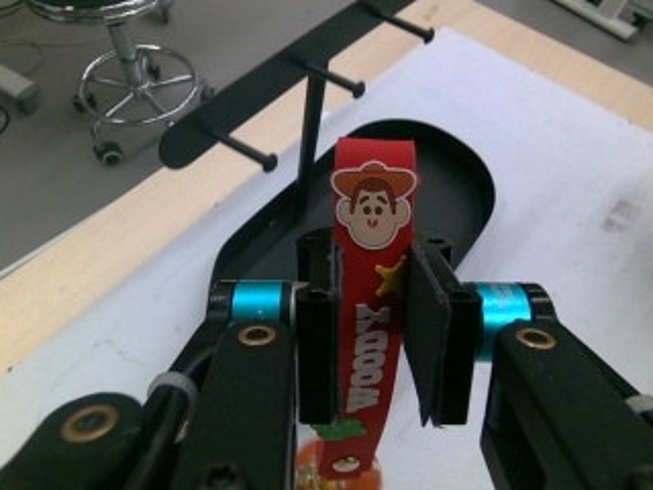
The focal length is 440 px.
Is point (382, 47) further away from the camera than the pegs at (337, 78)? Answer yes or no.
yes
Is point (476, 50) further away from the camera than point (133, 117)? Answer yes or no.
no
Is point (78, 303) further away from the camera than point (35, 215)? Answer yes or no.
no
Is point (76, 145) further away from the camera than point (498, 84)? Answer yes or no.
yes
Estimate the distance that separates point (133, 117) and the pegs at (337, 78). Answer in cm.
123.4
